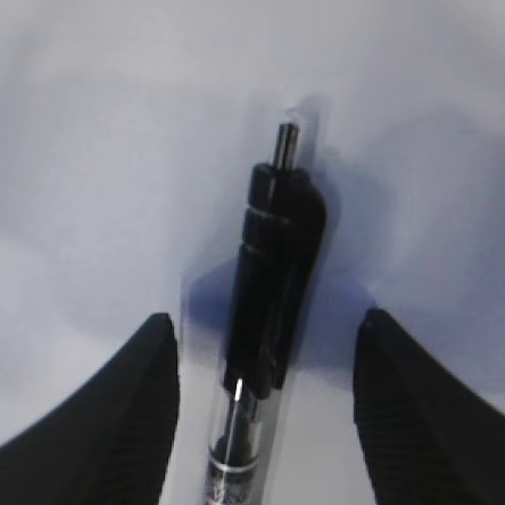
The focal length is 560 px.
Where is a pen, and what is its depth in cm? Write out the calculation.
Pixel: (283, 226)
Edges: (230, 310), (297, 322)
Span in the image = sqrt((297 - 230)**2 + (322 - 310)**2) = 68 px
True span ~ 1.4 cm
Depth = focal length * true span / span in the image = 560 * 1.4 / 68 = 11.5 cm
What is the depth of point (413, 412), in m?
0.082
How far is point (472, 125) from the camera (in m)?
0.104
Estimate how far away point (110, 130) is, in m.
0.116
